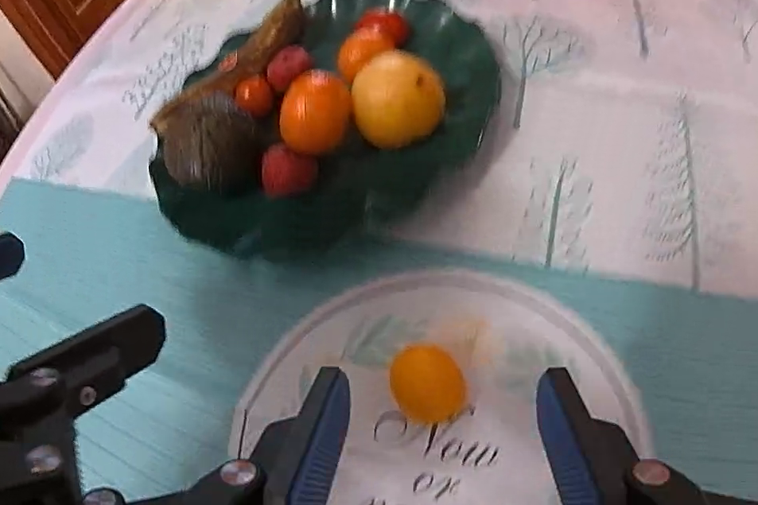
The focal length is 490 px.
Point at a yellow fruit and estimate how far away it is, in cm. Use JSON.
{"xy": [398, 94], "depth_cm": 25.1}
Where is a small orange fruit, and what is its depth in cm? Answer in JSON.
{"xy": [319, 101], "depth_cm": 24.6}
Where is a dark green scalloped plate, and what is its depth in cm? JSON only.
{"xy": [367, 188], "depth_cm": 27.2}
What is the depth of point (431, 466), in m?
0.205
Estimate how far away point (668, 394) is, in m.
0.206
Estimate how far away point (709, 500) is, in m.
0.070
